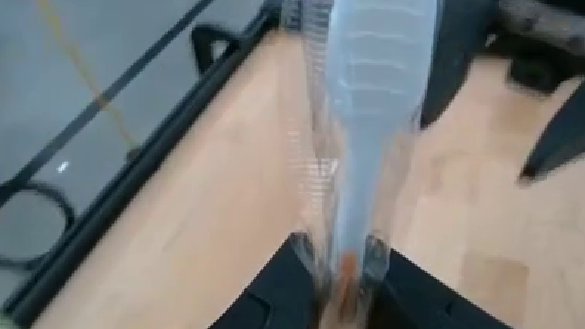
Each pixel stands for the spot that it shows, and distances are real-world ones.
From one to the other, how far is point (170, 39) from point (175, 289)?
7.020ft

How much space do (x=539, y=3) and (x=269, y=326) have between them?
0.183 meters

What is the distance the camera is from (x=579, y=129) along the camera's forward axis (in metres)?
0.141

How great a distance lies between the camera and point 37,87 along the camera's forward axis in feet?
7.056

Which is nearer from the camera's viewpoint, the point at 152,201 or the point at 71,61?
the point at 152,201

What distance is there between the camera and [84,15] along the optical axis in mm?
2601

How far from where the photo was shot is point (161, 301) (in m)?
0.375

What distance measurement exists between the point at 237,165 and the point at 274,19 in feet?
0.869

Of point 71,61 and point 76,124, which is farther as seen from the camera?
point 71,61

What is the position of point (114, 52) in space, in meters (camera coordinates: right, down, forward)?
(-0.859, -0.541, 2.303)

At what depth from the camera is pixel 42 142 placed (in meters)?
1.877

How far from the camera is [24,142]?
188.6 centimetres

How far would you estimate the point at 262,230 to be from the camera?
0.415 meters

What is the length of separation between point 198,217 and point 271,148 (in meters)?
0.106

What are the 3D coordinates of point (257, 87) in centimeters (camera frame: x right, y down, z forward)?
(-4.1, -9.0, 56.3)

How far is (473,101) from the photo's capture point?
1.690 feet

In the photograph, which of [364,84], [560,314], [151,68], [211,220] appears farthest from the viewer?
[151,68]

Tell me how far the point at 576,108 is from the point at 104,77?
2260 millimetres

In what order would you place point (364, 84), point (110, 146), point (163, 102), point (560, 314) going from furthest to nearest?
point (163, 102) → point (110, 146) → point (560, 314) → point (364, 84)

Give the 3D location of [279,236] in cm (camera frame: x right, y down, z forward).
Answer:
(-1.1, 6.2, 41.0)

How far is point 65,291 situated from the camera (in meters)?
0.388

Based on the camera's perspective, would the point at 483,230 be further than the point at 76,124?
No

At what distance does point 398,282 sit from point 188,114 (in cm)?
46.2
